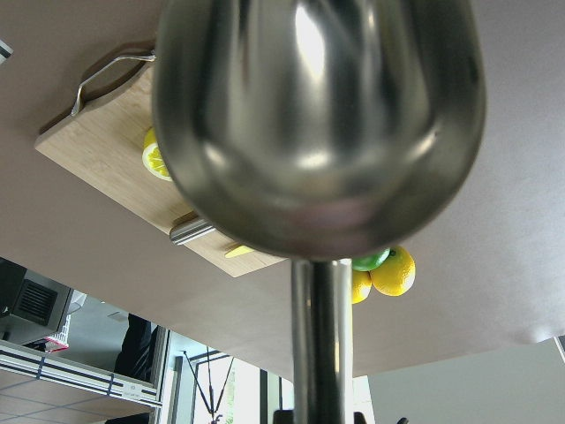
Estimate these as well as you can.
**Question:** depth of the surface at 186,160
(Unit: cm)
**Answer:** I'd estimate 10.8 centimetres.

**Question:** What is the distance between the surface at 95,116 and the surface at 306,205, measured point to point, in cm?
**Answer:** About 34.4 centimetres.

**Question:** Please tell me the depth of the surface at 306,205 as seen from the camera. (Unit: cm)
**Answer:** Approximately 9.9 centimetres.

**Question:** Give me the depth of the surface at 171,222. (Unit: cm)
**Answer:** It's roughly 51.1 centimetres from the lens.

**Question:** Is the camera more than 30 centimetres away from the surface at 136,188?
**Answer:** yes

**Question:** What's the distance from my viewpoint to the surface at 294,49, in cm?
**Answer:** Looks like 9.3 centimetres.

